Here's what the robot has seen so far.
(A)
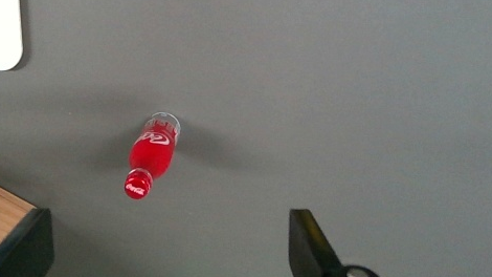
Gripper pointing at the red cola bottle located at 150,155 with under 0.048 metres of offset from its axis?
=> No
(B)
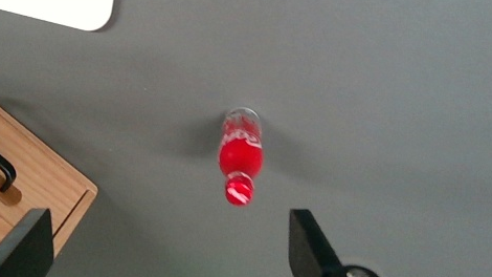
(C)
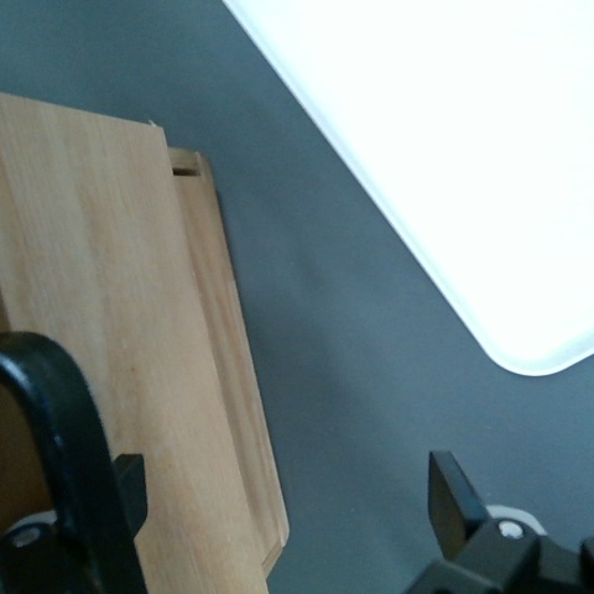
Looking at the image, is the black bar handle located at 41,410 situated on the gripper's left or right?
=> Left
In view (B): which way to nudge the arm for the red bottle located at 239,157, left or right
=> Right
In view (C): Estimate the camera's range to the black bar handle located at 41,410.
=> 0.099 metres
